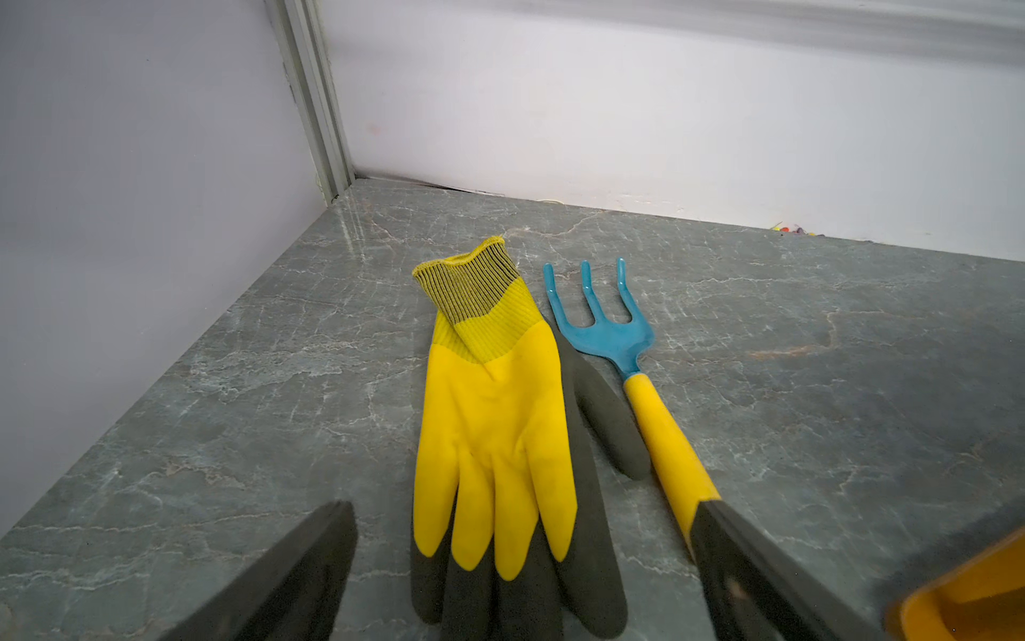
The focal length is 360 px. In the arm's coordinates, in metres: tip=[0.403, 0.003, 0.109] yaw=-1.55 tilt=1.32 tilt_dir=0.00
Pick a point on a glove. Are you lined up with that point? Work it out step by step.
Glove: at (503, 455)
Spot straight below the gripper: (504, 601)
Error right in the picture: about -0.002 m
Error up in the picture: about 0.056 m
Picture right, in the arm's axes = (cos(yaw), sin(yaw)) = (cos(-1.55), sin(-1.55)) = (0.021, -1.000)
Picture up, in the arm's axes = (-sin(yaw), cos(yaw)) = (1.000, 0.021)
Move = error right * picture right + error up * picture up = -0.002 * (0.021, -1.000) + 0.056 * (1.000, 0.021) = (0.056, 0.003) m
New position = tip + move = (0.403, 0.003) + (0.056, 0.003) = (0.459, 0.006) m
Length of the move = sqrt(0.056^2 + 0.003^2) = 0.056 m
Lined up (within 0.02 m)? 0.056 >= 0.02, so no
